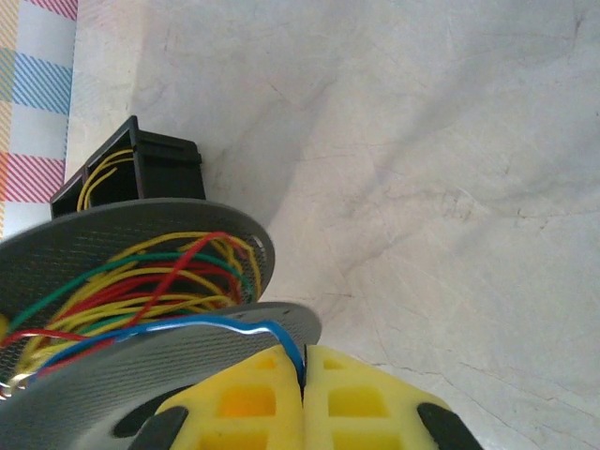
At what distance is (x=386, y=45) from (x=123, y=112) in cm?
41.3

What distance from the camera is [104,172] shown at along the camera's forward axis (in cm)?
41.3

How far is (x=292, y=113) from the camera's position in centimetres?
32.8

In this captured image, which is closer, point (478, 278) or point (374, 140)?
point (478, 278)

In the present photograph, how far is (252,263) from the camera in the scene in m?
0.226

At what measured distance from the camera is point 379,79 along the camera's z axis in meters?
0.275

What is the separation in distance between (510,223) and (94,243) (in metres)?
0.228

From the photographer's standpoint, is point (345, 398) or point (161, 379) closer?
point (345, 398)

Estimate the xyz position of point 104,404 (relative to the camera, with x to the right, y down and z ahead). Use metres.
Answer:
(-0.073, 0.068, 0.140)

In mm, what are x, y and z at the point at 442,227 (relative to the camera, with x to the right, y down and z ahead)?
(98, 1, 245)

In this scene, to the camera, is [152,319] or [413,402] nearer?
[413,402]

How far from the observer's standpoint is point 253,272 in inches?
9.07

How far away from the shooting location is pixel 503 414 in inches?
8.66

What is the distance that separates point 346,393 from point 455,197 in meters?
0.200

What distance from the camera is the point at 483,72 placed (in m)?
0.230

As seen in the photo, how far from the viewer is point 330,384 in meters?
0.071

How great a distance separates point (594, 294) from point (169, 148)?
0.359 metres
